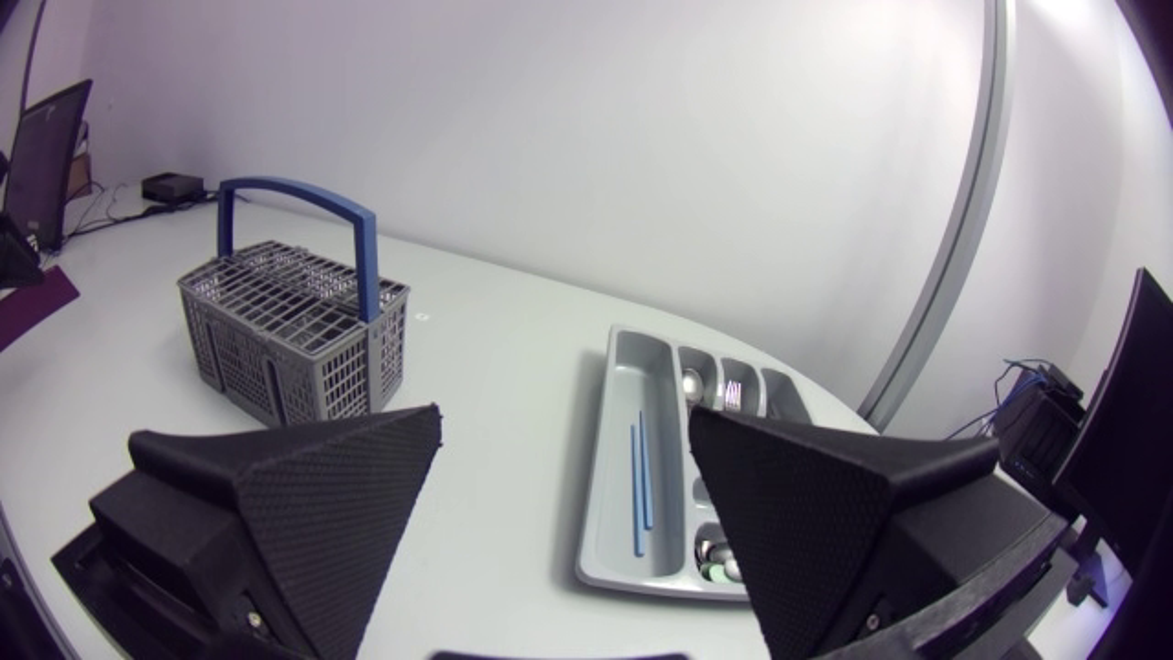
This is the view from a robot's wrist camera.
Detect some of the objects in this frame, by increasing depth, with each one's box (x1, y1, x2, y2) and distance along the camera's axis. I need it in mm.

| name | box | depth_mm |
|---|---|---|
| gray dishwasher cutlery basket | [178, 178, 409, 427] | 265 |
| metal spoon | [682, 368, 704, 409] | 537 |
| metal fork | [724, 381, 742, 412] | 550 |
| gray cutlery tray | [576, 326, 810, 601] | 571 |

